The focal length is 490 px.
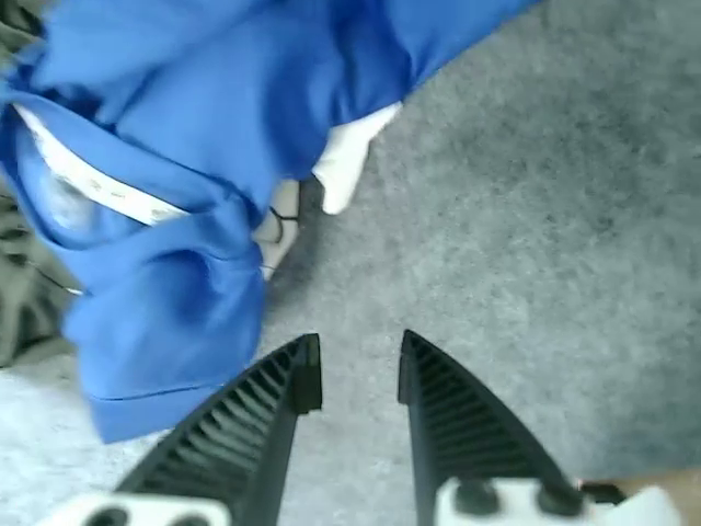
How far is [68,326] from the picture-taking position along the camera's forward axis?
0.180m

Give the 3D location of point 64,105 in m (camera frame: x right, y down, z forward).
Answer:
(-0.111, -0.062, 0.193)

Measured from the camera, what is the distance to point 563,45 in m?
0.199

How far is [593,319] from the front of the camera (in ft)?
0.670

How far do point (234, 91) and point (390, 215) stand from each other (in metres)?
0.088

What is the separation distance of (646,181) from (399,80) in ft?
0.347

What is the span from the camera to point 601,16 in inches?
7.62

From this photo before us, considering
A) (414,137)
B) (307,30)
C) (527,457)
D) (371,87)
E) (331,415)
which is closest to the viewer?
(527,457)

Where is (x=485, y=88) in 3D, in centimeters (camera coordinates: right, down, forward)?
(5.8, -7.4, 21.0)

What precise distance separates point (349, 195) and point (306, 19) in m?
0.075

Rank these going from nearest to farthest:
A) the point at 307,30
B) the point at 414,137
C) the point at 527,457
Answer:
1. the point at 527,457
2. the point at 307,30
3. the point at 414,137

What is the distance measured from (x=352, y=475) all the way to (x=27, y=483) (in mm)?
223

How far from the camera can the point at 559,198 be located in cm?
20.4

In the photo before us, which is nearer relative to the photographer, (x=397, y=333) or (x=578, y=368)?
(x=578, y=368)

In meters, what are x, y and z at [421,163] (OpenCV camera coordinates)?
(0.033, -0.045, 0.221)

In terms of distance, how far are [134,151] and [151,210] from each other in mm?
25

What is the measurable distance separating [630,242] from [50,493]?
0.355m

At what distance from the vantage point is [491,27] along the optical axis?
19.9cm

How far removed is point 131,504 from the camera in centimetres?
7.3

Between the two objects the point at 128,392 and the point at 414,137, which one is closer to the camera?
the point at 128,392

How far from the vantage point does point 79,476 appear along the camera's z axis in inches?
11.89

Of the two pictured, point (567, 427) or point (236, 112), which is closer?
point (236, 112)

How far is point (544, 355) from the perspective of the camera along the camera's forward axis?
211 mm
